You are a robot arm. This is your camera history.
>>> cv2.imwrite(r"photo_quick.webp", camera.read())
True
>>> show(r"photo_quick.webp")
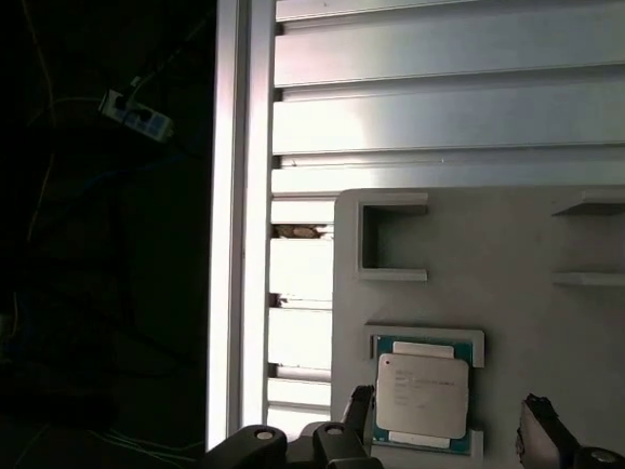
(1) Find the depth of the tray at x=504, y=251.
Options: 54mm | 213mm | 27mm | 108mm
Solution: 213mm
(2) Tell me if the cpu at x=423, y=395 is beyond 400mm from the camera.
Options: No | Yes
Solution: No
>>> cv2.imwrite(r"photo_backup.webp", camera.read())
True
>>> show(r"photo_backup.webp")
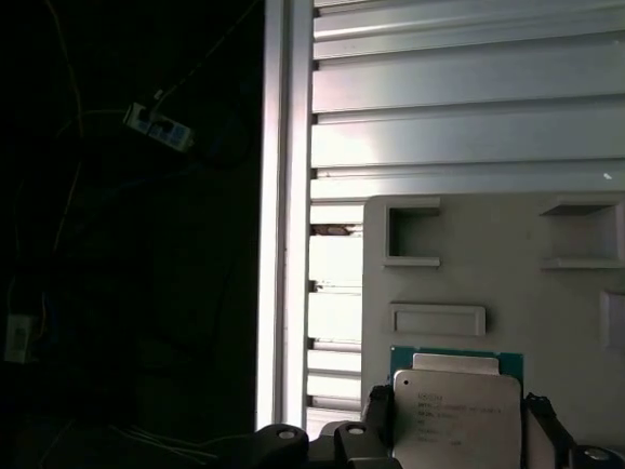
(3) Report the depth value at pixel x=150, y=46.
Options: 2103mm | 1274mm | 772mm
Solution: 1274mm
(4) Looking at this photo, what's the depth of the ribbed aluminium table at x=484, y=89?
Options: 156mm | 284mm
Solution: 284mm
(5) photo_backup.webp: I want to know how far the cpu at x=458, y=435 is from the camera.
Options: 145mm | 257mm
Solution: 145mm
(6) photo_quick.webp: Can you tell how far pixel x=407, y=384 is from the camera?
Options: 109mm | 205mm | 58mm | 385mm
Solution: 205mm
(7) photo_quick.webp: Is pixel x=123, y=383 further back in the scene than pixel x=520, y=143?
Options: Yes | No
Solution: Yes
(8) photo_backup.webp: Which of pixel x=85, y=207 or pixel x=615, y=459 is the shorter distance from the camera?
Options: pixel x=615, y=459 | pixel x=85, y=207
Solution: pixel x=615, y=459
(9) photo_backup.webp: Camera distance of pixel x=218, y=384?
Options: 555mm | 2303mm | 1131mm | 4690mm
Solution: 1131mm
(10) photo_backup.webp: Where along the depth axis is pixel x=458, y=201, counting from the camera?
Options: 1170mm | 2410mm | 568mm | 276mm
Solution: 276mm
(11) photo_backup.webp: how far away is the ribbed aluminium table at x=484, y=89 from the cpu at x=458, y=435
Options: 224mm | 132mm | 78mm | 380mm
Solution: 224mm
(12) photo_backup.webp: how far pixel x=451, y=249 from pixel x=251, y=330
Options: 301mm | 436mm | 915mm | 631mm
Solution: 915mm
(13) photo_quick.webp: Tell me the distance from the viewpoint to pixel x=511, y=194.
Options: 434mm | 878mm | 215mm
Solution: 215mm
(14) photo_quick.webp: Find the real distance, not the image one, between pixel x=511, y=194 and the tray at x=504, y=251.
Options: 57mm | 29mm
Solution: 29mm
